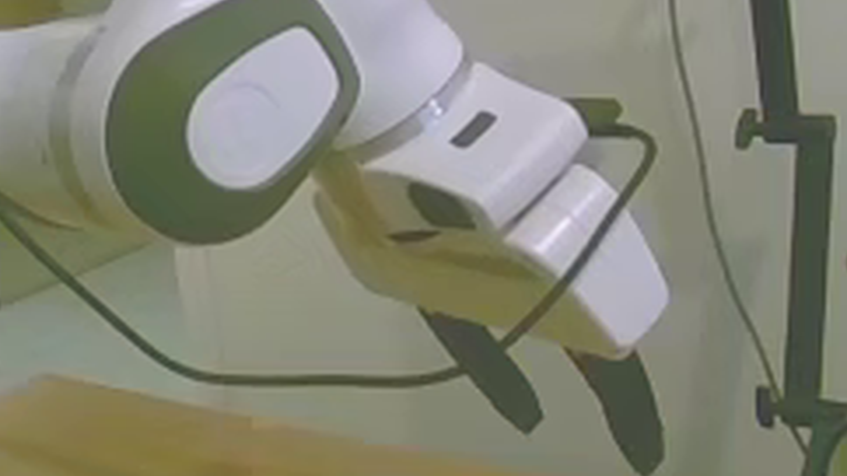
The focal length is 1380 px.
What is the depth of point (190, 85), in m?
0.503
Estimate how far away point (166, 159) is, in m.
0.506
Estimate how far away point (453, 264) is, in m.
0.630
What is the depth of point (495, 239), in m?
0.562
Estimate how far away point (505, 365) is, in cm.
71.6
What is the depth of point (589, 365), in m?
0.614
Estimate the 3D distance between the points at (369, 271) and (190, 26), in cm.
23.6
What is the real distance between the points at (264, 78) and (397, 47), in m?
0.077
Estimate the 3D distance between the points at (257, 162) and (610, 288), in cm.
15.7
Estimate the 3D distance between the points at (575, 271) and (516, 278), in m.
0.045
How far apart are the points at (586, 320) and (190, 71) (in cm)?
19.8
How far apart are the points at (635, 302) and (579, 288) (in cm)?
2.9
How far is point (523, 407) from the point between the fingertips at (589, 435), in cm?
4.2
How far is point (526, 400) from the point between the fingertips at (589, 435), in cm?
4.2
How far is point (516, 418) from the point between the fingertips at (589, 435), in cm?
4.3
